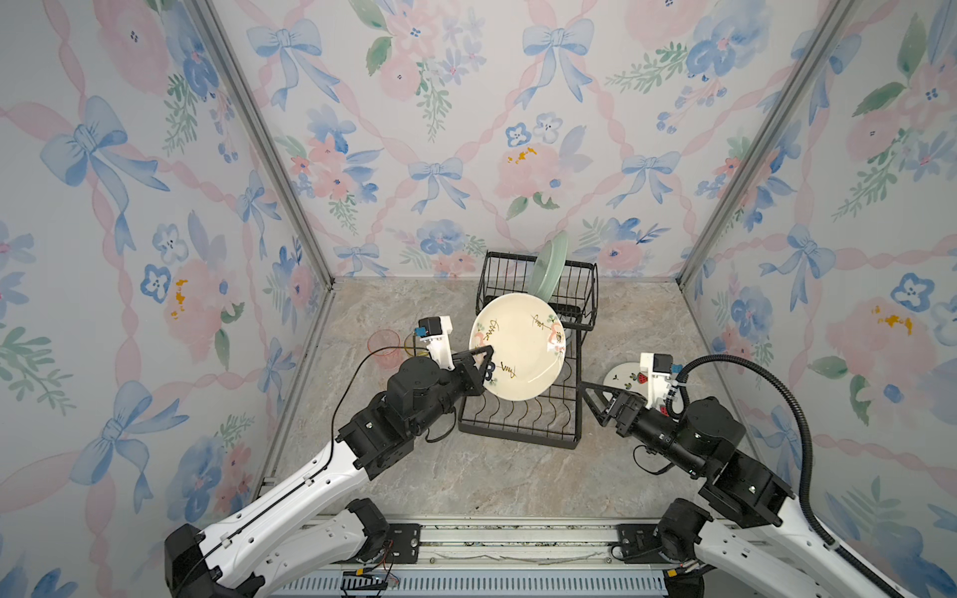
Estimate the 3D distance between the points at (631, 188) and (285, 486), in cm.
102.6
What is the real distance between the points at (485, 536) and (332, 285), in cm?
88.9
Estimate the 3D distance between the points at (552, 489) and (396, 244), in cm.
81.5
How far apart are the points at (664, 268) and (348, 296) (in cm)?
104.7
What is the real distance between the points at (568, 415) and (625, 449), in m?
0.151
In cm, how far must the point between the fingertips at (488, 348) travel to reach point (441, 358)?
11.1
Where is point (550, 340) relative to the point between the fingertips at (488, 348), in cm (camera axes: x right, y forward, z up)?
11.9, 3.6, 1.3
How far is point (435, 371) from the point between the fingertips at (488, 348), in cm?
19.2
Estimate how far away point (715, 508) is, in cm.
51.1
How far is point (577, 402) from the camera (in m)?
0.926
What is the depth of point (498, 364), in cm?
68.8
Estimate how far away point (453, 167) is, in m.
0.977
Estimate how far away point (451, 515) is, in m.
0.794
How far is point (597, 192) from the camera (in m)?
1.028
